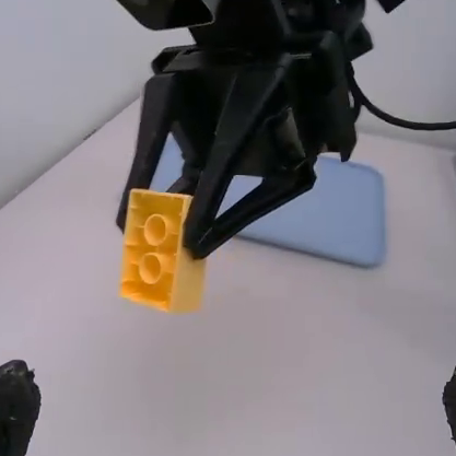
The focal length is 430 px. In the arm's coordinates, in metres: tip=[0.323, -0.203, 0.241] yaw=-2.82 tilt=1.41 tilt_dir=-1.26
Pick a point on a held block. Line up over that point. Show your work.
Held block: pixel (161, 253)
Spot straight below the gripper: below the picture
Offset right in the picture: about -0.030 m
Offset up in the picture: about 0.082 m
Picture right, in the arm's axes = (cos(yaw), sin(yaw)) = (cos(-2.82), sin(-2.82)) = (-0.949, -0.316)
Picture up, in the arm's axes = (-sin(yaw), cos(yaw)) = (0.316, -0.949)
Move = offset right * picture right + offset up * picture up = -0.030 * (-0.949, -0.316) + 0.082 * (0.316, -0.949) = (0.054, -0.068) m
Goal = tip + move = (0.323, -0.203) + (0.054, -0.068) = (0.377, -0.271) m
Distance to move = sqrt(0.054^2 + (-0.068)^2) = 0.087 m
Lined up before moving (within 0.02 m)? 0.087 >= 0.02, so no
